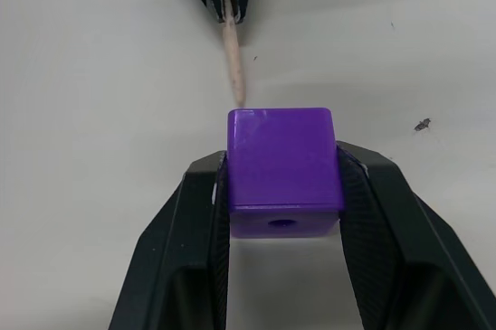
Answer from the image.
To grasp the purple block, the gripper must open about 0.03 metres.
